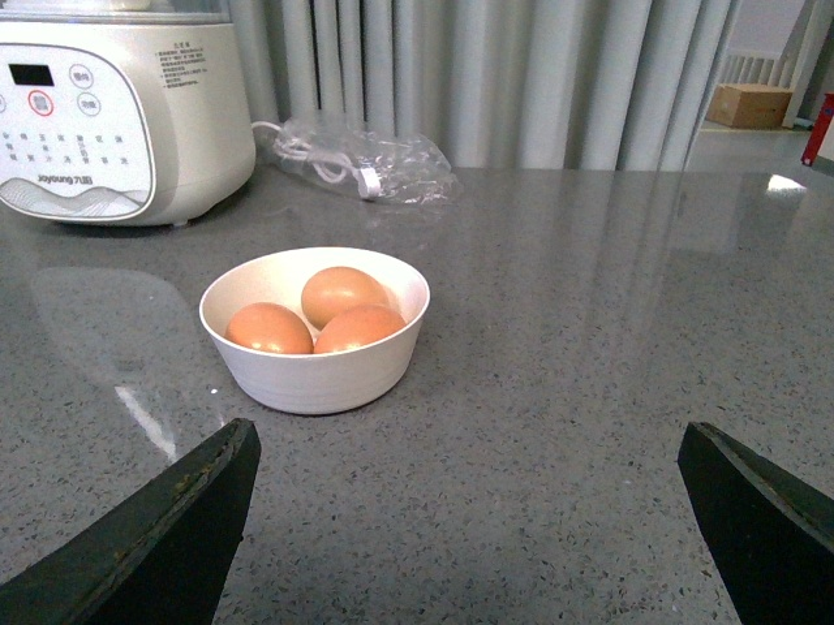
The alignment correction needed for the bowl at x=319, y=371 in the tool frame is 0.05m to the left and 0.07m down.
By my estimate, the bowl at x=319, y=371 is 0.23m from the camera.
